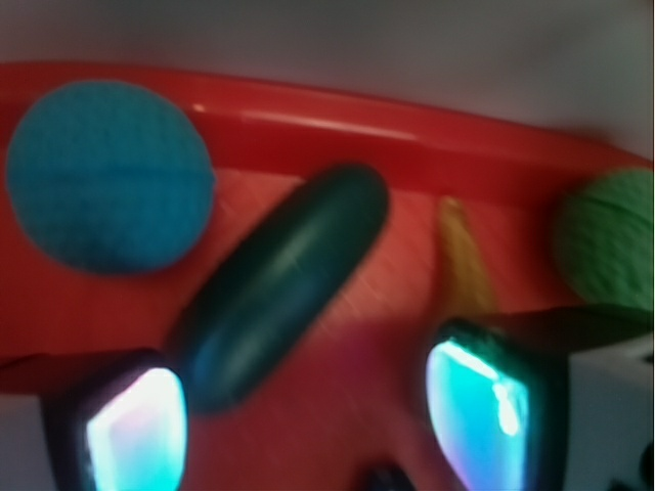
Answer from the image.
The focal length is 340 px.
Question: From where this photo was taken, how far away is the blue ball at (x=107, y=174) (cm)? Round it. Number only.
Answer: 6

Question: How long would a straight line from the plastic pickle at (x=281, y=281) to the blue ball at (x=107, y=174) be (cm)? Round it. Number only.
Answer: 4

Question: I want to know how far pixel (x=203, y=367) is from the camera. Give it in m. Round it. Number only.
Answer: 0.07

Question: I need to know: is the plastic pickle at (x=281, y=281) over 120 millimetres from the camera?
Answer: no

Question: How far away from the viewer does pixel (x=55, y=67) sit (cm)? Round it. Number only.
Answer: 8

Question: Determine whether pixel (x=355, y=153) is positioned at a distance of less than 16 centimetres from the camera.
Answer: yes

